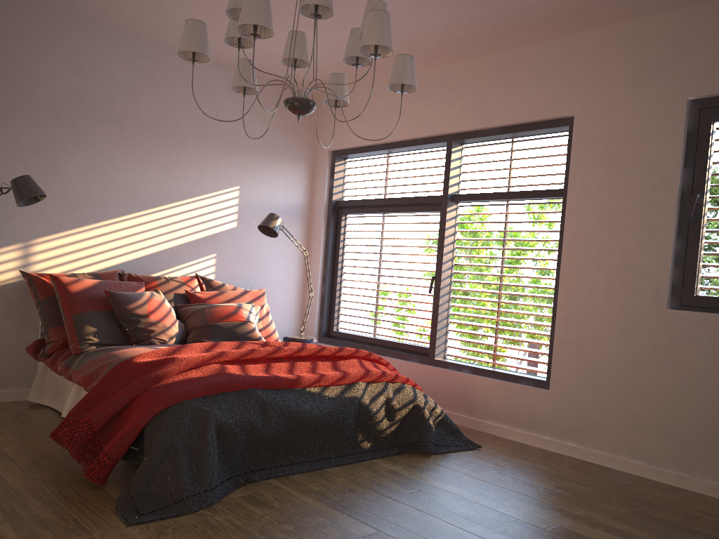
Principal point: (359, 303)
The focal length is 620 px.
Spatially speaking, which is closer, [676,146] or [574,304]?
[676,146]

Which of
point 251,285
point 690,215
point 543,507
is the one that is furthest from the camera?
point 251,285

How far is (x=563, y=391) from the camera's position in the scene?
432 centimetres

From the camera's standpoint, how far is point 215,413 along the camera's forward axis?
313 cm

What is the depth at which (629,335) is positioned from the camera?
13.1 feet

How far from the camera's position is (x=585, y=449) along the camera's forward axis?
4.18 meters

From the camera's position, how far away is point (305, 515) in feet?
9.42

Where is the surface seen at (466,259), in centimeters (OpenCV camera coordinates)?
(89, -37, 516)

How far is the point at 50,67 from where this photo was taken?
460cm

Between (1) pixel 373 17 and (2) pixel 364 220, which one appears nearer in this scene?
(1) pixel 373 17

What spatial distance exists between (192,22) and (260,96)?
9.47 ft

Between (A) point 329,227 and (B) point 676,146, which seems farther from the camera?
(A) point 329,227

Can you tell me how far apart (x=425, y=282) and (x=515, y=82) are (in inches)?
70.2

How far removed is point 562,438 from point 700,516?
3.74 ft

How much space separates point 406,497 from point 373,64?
12.0 feet

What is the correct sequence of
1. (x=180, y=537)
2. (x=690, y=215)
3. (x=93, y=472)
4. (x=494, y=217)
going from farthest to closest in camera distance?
(x=494, y=217)
(x=690, y=215)
(x=93, y=472)
(x=180, y=537)

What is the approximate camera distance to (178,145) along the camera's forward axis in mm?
5335

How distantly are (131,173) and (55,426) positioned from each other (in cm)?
214

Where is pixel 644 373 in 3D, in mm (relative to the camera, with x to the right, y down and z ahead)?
(1796, 442, 3922)

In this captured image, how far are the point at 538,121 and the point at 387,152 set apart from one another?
164cm

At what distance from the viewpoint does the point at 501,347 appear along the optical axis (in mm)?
4893

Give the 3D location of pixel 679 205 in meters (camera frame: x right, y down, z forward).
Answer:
(1.97, -0.61, 3.83)

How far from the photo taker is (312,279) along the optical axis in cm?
636
